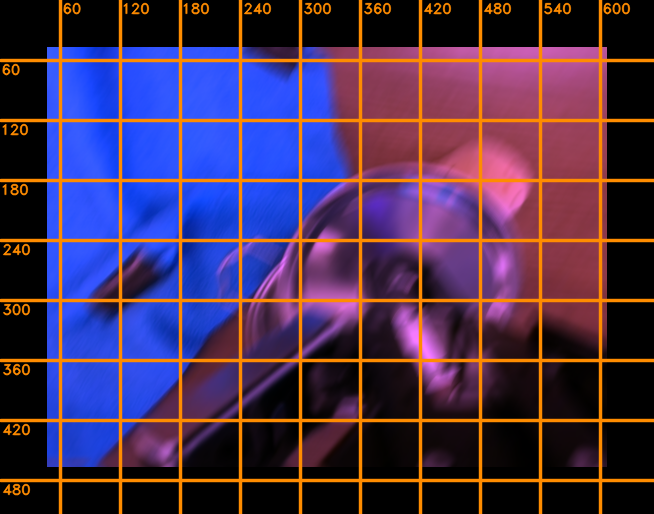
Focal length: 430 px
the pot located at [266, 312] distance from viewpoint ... 229 mm
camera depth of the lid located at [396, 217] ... 179 mm
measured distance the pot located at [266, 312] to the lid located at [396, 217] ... 92 mm
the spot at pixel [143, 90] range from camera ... 223 mm
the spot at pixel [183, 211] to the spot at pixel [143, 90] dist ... 66 mm
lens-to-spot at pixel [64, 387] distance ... 277 mm
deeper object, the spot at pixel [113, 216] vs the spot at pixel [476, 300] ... the spot at pixel [113, 216]
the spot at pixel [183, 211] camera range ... 220 mm
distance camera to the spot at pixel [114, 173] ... 224 mm
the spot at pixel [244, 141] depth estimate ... 224 mm
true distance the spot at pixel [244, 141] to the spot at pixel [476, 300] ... 140 mm
